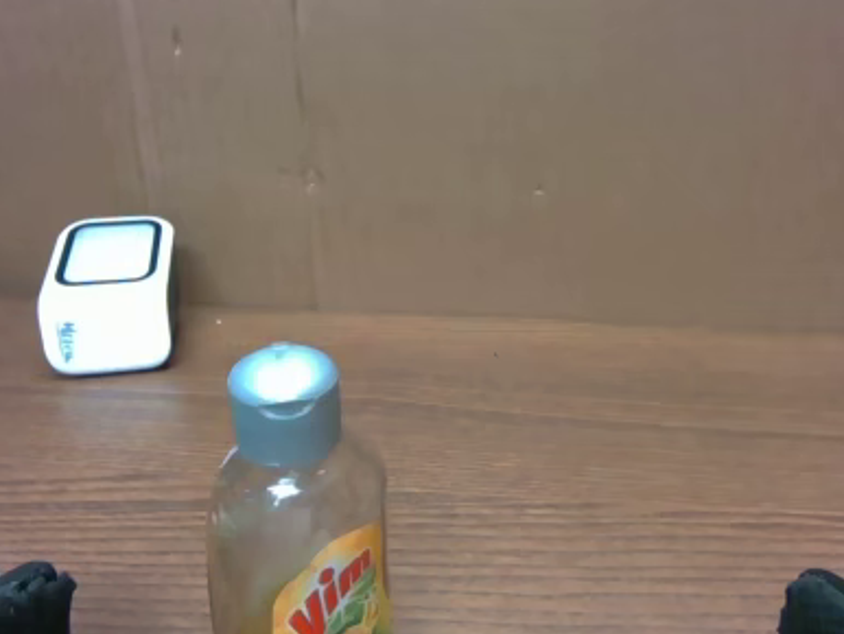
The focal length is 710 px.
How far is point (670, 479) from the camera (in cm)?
41.9
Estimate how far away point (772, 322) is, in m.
0.605
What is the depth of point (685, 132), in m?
0.545
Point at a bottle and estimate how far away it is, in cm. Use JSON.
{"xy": [298, 549], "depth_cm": 20.6}
